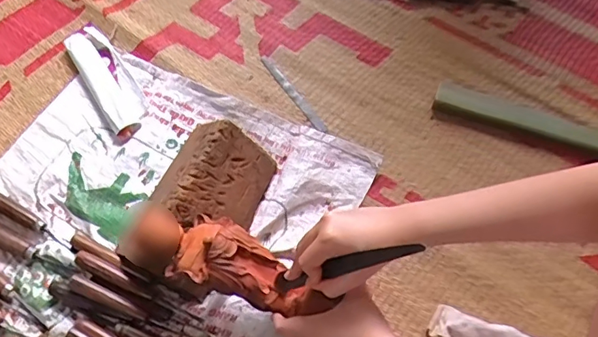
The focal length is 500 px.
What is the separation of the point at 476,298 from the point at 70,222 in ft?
1.746

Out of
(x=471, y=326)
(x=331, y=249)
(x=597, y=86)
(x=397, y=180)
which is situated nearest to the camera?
(x=331, y=249)

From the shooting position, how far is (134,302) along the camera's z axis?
0.601 meters

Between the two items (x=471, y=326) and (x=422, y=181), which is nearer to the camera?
(x=471, y=326)

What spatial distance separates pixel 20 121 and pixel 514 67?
762 mm

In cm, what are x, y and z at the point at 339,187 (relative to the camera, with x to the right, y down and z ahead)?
(5.5, 2.5, 68.3)

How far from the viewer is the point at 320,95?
2.464ft

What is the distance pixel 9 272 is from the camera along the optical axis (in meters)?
0.628

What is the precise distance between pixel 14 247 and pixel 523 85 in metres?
0.771

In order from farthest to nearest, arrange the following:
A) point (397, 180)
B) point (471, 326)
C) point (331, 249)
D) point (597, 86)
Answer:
point (597, 86), point (397, 180), point (471, 326), point (331, 249)

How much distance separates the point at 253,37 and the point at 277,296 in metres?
0.422

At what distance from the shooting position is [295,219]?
665 millimetres

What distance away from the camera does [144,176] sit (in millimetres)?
685

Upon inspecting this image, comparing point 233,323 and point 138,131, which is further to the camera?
point 138,131

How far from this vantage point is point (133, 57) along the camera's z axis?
762mm

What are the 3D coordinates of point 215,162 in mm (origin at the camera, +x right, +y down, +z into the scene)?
(-104, -7, 627)

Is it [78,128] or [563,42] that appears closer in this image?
[78,128]

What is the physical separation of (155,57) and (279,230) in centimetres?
32.9

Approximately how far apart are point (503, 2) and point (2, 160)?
0.839 m

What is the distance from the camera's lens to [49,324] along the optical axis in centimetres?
60.4

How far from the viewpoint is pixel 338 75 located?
772mm

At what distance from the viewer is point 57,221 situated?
2.163ft

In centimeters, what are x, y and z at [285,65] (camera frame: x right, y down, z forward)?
(-2.0, -15.7, 76.8)
